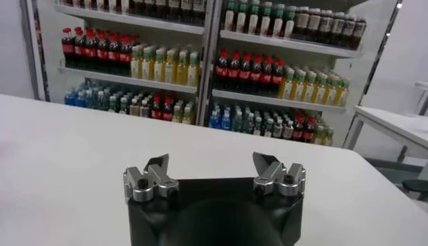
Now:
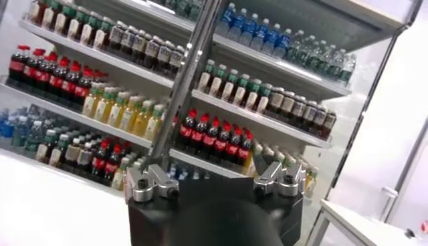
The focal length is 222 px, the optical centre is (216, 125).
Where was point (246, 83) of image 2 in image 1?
[270, 11]
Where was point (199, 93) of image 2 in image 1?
[227, 32]
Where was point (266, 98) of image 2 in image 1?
[292, 21]
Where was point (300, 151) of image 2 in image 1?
[331, 66]
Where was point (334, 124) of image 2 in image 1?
[363, 31]
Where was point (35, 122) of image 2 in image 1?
[98, 93]
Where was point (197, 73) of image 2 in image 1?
[222, 13]
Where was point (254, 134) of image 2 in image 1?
[284, 60]
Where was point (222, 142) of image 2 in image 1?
[256, 74]
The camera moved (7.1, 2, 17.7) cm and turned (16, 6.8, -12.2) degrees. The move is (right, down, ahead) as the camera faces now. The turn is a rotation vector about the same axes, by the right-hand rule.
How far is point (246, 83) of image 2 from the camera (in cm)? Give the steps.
Same point in image 1: (270, 11)
Lens distortion: small
With the camera's turn undone = (270, 11) rotated by (-16, -6.8, 12.2) degrees = (253, 92)
Shift in y = 92 − 83 = 9 px, too small to triangulate
Depth ≈ 127.9 cm
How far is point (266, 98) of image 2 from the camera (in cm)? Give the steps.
Same point in image 1: (292, 21)
Lens distortion: small
With the camera's turn undone = (292, 21) rotated by (-16, -6.8, 12.2) degrees = (271, 105)
Shift in y = 105 − 98 = 7 px, too small to triangulate
Depth ≈ 127.7 cm
